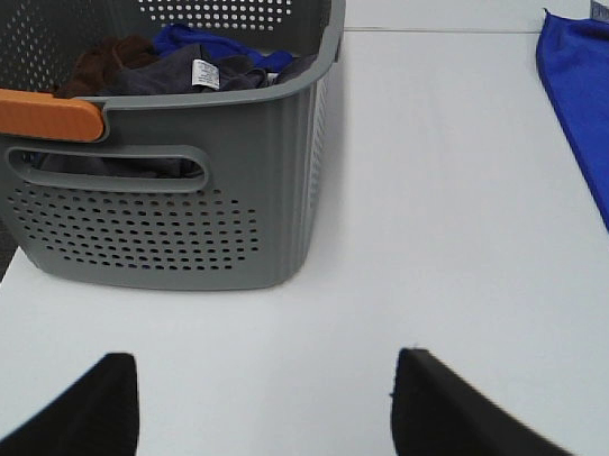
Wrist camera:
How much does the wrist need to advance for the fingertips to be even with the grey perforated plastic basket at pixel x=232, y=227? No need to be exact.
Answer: 10 inches.
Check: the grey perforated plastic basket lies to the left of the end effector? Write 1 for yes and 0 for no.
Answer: 1
